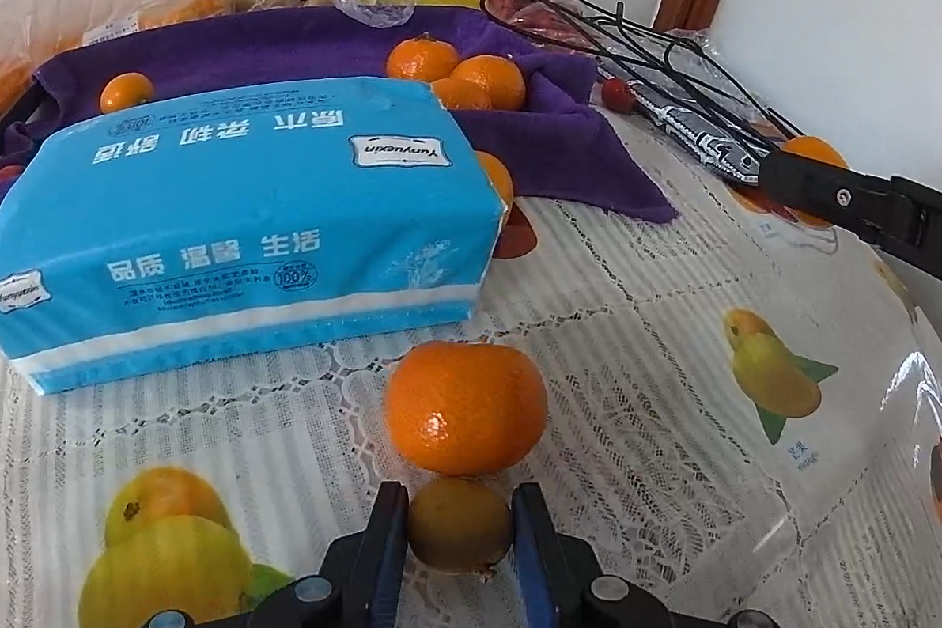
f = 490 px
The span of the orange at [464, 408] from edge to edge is four centimetres.
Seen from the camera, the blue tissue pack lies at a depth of ten centimetres.
